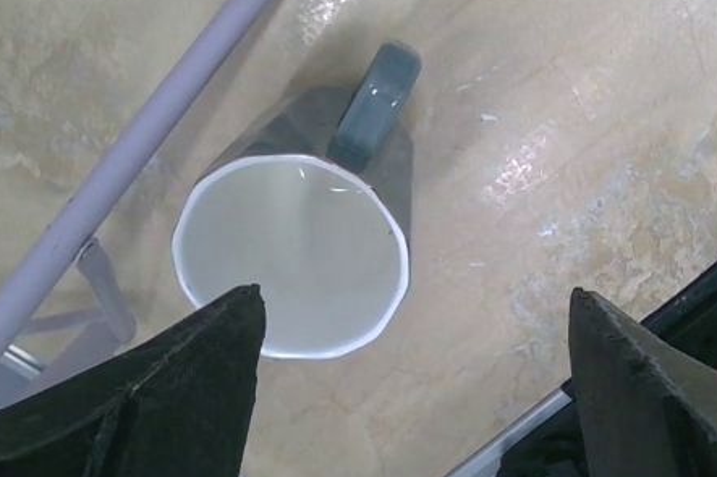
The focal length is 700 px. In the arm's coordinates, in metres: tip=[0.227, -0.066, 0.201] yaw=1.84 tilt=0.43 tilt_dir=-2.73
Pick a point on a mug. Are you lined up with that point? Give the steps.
Mug: pixel (292, 227)
Going straight down, the gripper lands at: (459, 74)
Gap right in the picture ≈ -0.053 m
Gap up in the picture ≈ -0.030 m
Picture right, in the arm's axes = (cos(yaw), sin(yaw)) = (cos(1.84), sin(1.84)) = (-0.266, 0.964)
Picture up, in the arm's axes = (-sin(yaw), cos(yaw)) = (-0.964, -0.266)
Move = gap right × picture right + gap up × picture up = -0.053 × (-0.266, 0.964) + (-0.030) × (-0.964, -0.266) = (0.043, -0.043) m
Goal = tip + move = (0.227, -0.066) + (0.043, -0.043) = (0.270, -0.109) m
Distance to move = √(0.043² + (-0.043)²) = 0.061 m
Lined up (within 0.02 m)? 0.061 ≥ 0.02, so no
